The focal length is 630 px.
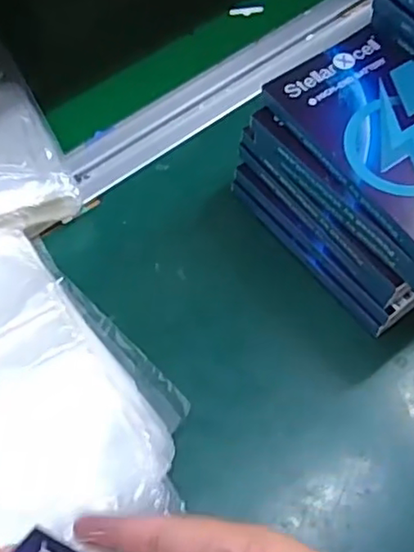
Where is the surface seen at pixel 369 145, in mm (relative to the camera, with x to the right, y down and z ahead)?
(82, -65, 314)

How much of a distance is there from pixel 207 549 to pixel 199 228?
0.21 metres

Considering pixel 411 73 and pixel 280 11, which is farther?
pixel 280 11

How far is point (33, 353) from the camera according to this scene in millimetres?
339

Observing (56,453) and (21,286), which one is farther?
(21,286)

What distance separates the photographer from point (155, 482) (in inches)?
12.09

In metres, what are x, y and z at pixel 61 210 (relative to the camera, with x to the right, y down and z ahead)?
(-0.088, -0.040, 0.391)

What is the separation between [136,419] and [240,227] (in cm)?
14.7

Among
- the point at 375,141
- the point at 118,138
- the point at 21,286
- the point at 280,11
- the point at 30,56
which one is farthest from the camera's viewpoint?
the point at 30,56

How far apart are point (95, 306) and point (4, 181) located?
0.09 m

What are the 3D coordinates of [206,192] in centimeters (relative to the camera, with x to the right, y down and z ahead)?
(0.0, -5.4, 41.5)

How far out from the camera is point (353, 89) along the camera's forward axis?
330mm

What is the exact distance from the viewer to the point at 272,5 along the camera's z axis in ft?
1.65

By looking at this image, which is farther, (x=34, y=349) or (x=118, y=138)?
(x=118, y=138)

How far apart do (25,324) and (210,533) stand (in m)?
0.16

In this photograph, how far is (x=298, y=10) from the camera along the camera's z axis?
0.50m

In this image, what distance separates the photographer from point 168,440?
31.5cm

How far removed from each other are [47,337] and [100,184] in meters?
0.12

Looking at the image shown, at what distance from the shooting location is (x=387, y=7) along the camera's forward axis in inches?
13.54

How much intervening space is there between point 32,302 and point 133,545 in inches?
5.91

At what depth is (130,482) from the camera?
0.31 m

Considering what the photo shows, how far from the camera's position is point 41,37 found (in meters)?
0.81

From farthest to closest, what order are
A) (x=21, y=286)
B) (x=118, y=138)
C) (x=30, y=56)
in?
(x=30, y=56), (x=118, y=138), (x=21, y=286)
